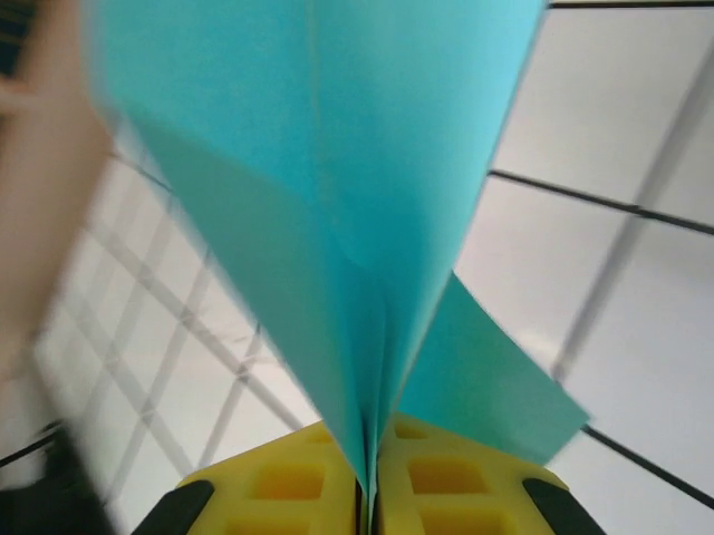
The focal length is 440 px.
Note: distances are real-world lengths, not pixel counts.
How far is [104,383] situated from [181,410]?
154 mm

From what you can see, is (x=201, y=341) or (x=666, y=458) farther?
(x=201, y=341)

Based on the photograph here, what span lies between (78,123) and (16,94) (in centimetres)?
6.8

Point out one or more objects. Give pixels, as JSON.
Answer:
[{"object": "paper plane", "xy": [335, 212]}]

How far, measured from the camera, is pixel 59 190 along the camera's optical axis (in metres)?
0.590

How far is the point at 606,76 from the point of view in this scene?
0.724ft

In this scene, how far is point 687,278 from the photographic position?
18.4cm

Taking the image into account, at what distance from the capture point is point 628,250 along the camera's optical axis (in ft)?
0.656

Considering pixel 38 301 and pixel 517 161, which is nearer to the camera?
pixel 517 161

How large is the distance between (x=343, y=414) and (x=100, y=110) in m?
0.660

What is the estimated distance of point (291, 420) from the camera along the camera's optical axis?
30.2 cm

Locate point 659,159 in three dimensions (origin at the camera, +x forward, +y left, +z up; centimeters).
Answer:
(19.9, -13.9, 5.1)

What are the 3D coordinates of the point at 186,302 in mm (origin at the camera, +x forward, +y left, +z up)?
(409, 158, -28)

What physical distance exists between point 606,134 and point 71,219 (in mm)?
653

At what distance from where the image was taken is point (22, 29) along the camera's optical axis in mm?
515

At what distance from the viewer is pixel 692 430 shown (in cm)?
17.4

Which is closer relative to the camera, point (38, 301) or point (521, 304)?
point (521, 304)

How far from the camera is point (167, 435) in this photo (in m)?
0.385
